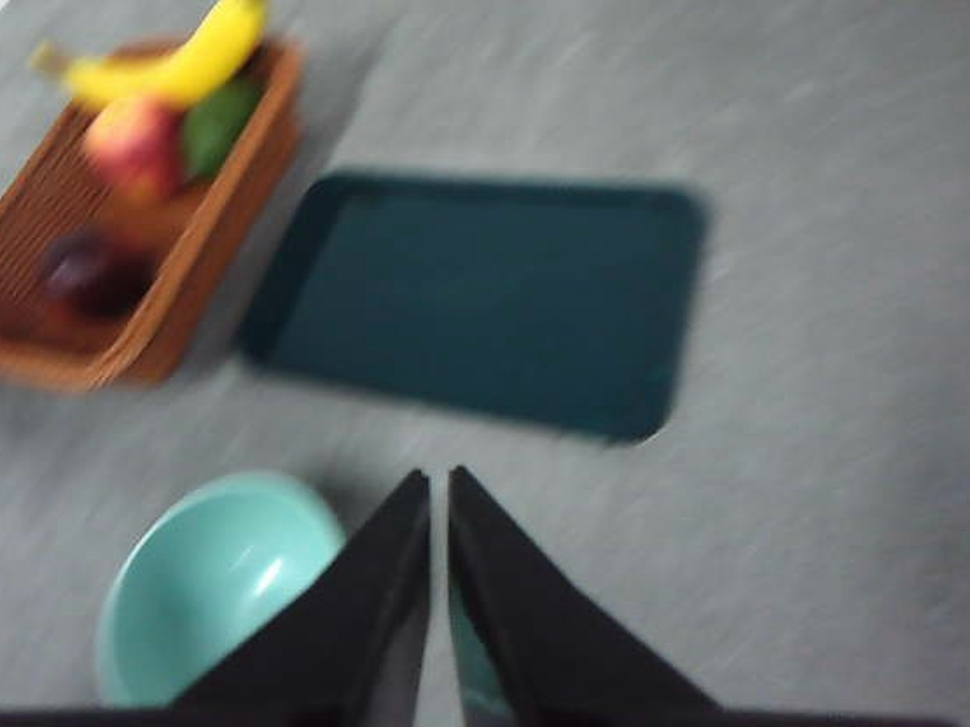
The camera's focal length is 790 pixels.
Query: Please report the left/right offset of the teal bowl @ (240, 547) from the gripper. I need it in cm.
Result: Left: 9.8 centimetres.
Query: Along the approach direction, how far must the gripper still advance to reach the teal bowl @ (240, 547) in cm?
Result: 22.0 centimetres.
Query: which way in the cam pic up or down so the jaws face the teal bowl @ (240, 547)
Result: Down.
